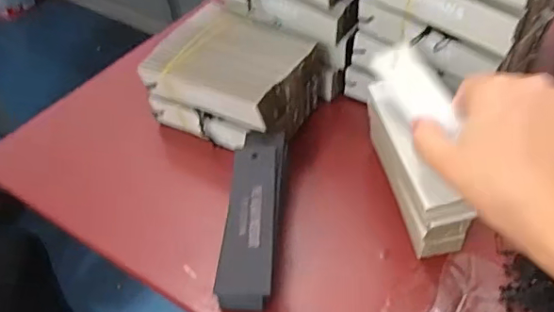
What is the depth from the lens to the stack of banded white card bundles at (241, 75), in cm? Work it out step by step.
Edges: (154, 48), (311, 113)
Physical size parallel to the image plane ~ 15.4 cm
Apparent size = sqrt((311 - 154)**2 + (113 - 48)**2) = 170 px
Focal length ~ 520 px
Depth = focal length * physical size / apparent size = 520 * 15.4 / 170 = 47.1 cm
